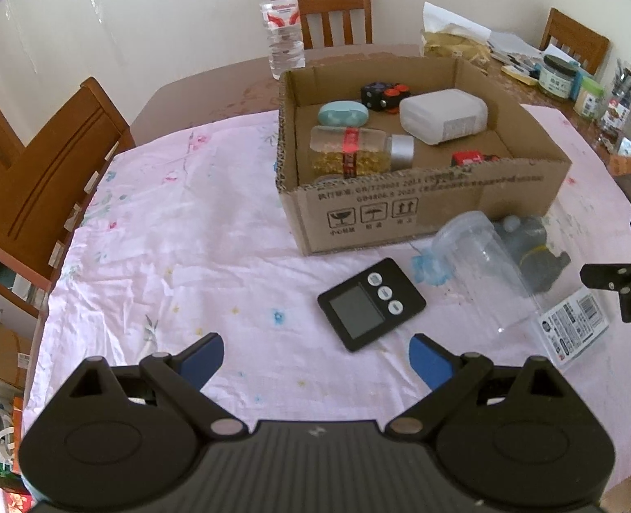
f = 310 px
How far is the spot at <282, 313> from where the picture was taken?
Approximately 231 mm.
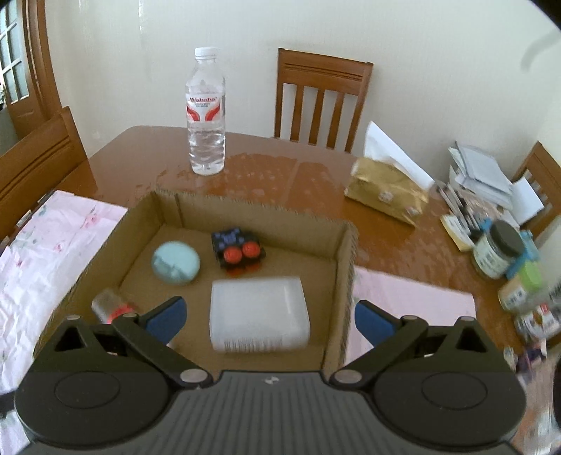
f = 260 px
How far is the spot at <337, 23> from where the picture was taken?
Approximately 740 mm.
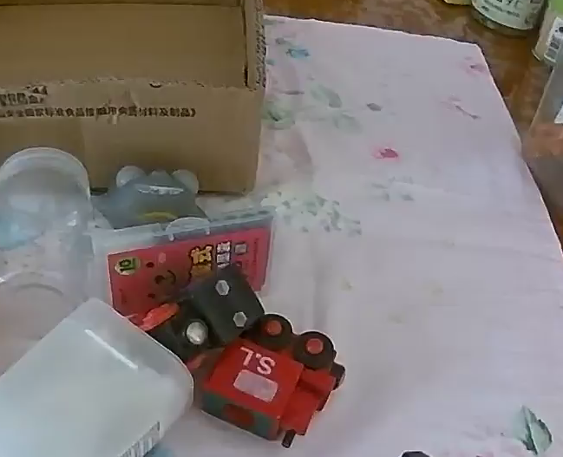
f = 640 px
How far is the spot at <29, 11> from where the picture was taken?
Approximately 508 mm.
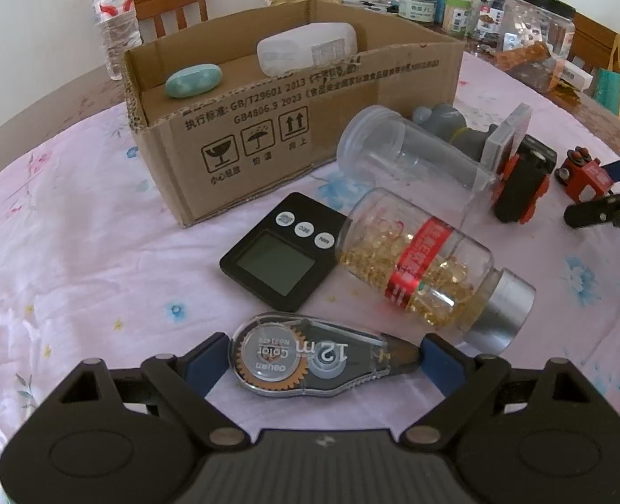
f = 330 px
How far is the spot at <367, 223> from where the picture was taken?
Approximately 146 mm.
